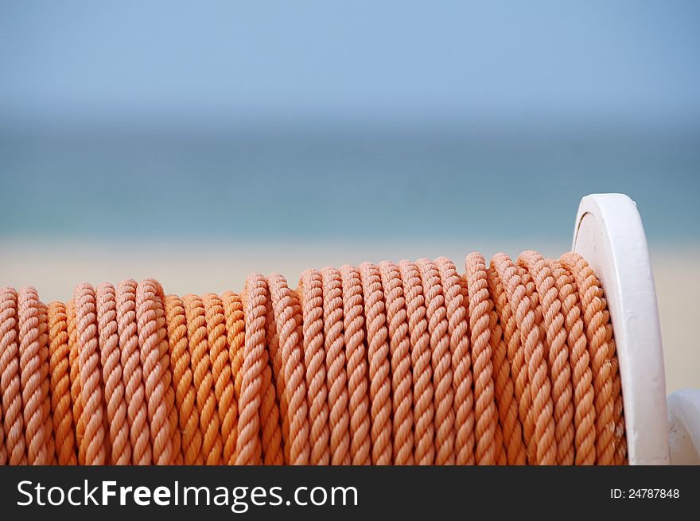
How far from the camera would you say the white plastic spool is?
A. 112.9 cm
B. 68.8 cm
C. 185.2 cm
B
